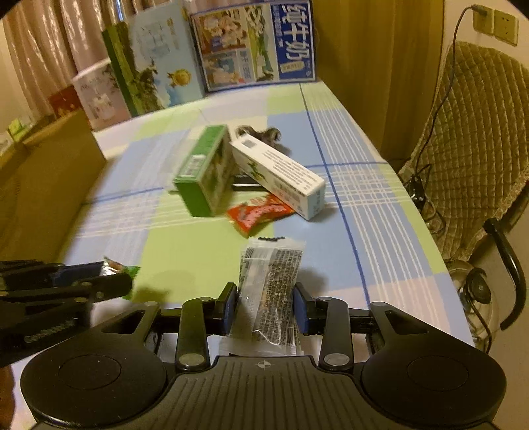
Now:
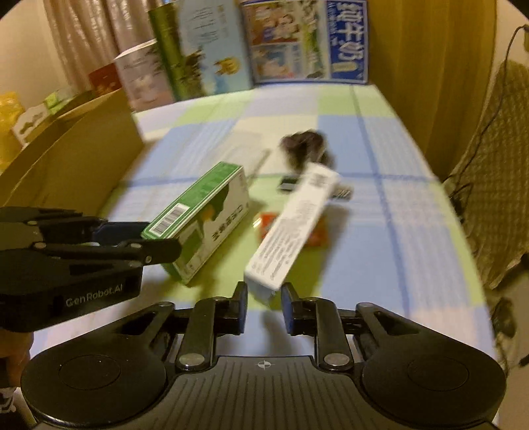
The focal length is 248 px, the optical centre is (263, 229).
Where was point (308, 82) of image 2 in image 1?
[258, 85]
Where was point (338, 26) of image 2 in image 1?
[284, 28]
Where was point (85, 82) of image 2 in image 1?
[46, 106]
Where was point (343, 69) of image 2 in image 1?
[291, 69]
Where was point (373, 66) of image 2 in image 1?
[320, 63]
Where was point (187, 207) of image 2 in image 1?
moved
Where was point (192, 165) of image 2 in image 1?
[151, 176]
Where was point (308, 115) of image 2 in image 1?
[259, 116]
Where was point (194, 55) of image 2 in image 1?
[147, 70]
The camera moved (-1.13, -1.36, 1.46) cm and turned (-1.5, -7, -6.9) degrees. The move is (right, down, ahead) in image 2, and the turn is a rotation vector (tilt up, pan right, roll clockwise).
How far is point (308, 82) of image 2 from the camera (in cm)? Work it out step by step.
In image 1: (258, 85)
Lens distortion: too large to triangulate
Depth ≈ 52.0 cm
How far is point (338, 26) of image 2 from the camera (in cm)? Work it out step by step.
In image 1: (284, 28)
Lens distortion: too large to triangulate
Depth ≈ 39.0 cm
